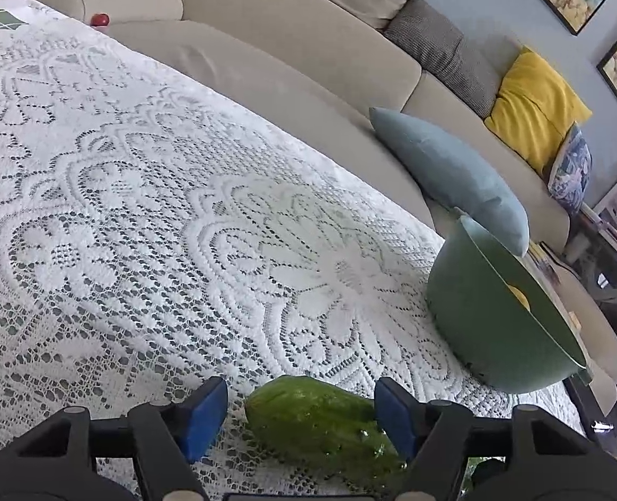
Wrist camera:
depth of the point at (186, 374)
Measure in cm. No need to be exact.
16
Camera-to-point at (395, 336) range, in cm? No need to be exact.
29
Estimate the camera's range to the point at (412, 435). Measure in cm. No need to be exact.
10
